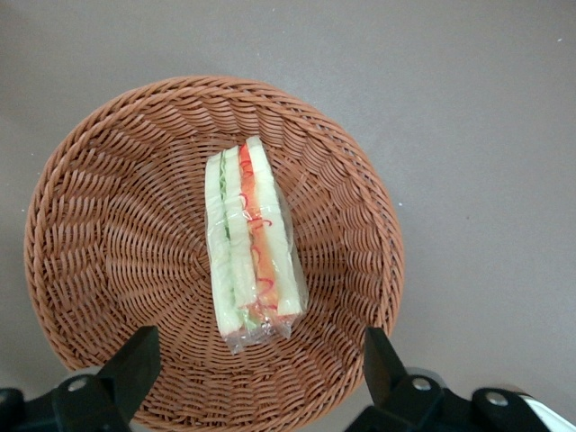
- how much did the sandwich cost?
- can't tell from the photo
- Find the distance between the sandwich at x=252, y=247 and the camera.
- 8.3 inches.
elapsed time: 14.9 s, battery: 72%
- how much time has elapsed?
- 14.9 s
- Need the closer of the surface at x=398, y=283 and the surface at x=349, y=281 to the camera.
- The surface at x=398, y=283.
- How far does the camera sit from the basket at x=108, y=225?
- 12.1 inches.
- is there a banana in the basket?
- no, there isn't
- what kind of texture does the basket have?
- it has a ridged, woven wicker texture.
